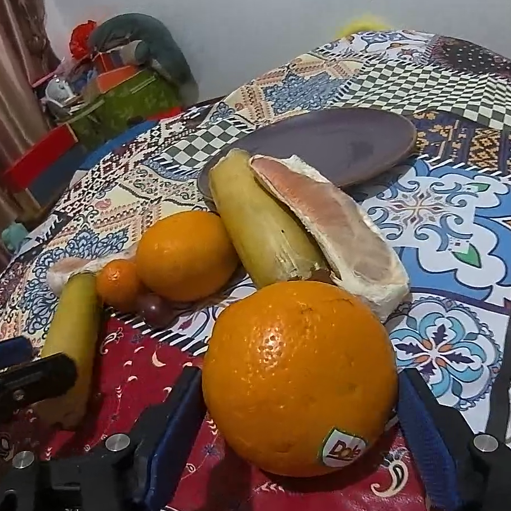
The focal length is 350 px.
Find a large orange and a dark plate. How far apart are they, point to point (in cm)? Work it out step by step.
Large orange: at (301, 384), depth: about 9.0 cm
Dark plate: at (350, 144), depth: about 28.9 cm
Offset across the image: about 16.2 cm
Depth offset = 28.9 - 9.0 = 19.9 cm
Distance = sqrt(offset across the image^2 + depth offset^2) = sqrt(16.2^2 + 19.9^2) = 25.7 cm
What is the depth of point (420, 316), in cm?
15.5
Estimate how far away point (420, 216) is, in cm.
19.9
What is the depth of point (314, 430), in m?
0.089
